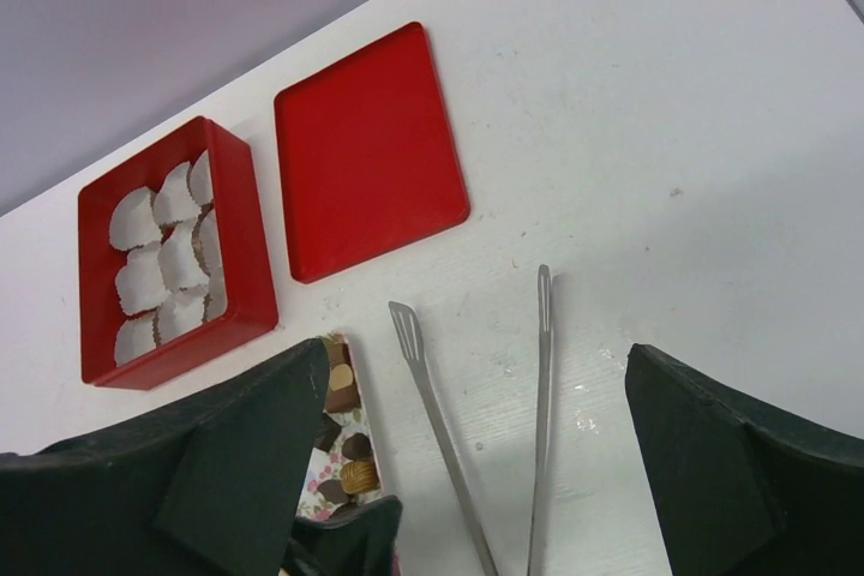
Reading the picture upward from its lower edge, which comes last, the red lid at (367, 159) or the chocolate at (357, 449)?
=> the red lid
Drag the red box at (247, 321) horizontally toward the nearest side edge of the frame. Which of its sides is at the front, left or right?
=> left
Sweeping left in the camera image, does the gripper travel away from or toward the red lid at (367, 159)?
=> toward
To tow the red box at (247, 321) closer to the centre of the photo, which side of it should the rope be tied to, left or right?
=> right
